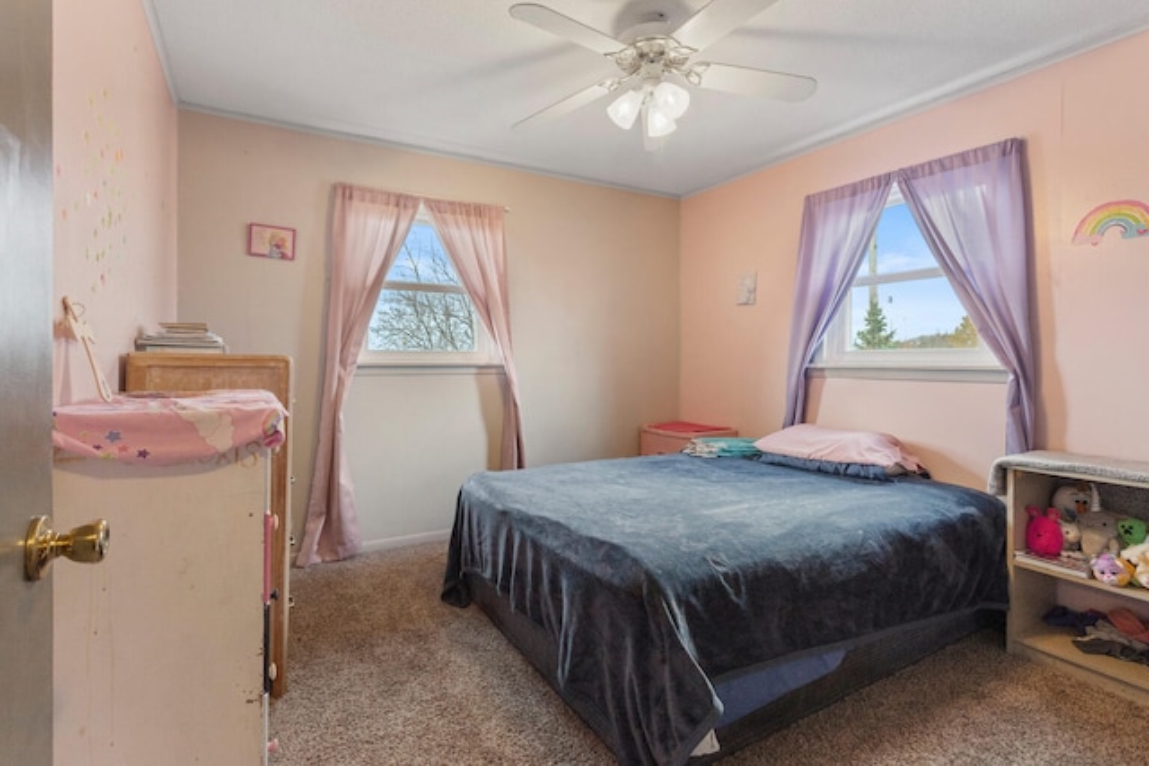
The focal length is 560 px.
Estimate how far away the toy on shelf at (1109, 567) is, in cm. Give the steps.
Opposite edges: (1091, 569), (1133, 569)
True size ~ 14.5 cm
Size in pixels = 1133 - 1091 = 42 px
Distance = focal length * true size / size in pixels = 560 * 14.5 / 42 = 193.3 cm
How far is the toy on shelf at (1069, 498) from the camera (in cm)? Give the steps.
Opposite edges: (1050, 501), (1094, 501)
True size ~ 17.3 cm
Size in pixels = 1094 - 1050 = 44 px
Distance = focal length * true size / size in pixels = 560 * 17.3 / 44 = 220.2 cm
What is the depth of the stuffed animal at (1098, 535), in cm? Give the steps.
Opposite edges: (1088, 511), (1095, 557)
True size ~ 17.5 cm
Size in pixels = sqrt((1095 - 1088)**2 + (557 - 511)**2) = 47 px
Distance = focal length * true size / size in pixels = 560 * 17.5 / 47 = 208.5 cm
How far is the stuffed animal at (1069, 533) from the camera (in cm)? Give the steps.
Opposite edges: (1065, 515), (1068, 556)
True size ~ 15.9 cm
Size in pixels = sqrt((1068 - 1065)**2 + (556 - 515)**2) = 41 px
Distance = focal length * true size / size in pixels = 560 * 15.9 / 41 = 217.2 cm
